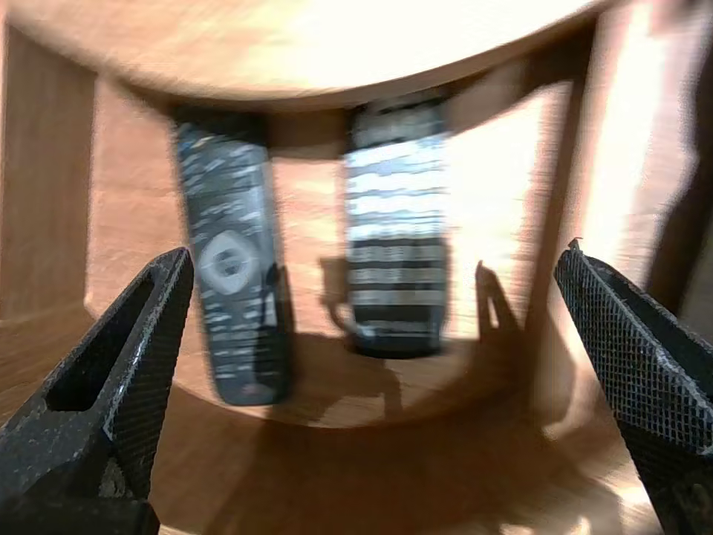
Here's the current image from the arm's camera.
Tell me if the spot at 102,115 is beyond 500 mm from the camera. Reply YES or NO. NO
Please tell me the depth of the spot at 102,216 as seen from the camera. It's about 28 cm away.
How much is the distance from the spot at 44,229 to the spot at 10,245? It comes to 2 cm.
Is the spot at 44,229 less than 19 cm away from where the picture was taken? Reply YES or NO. NO
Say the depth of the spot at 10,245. I'd estimate 23 cm.
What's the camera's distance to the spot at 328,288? Roughly 25 cm.
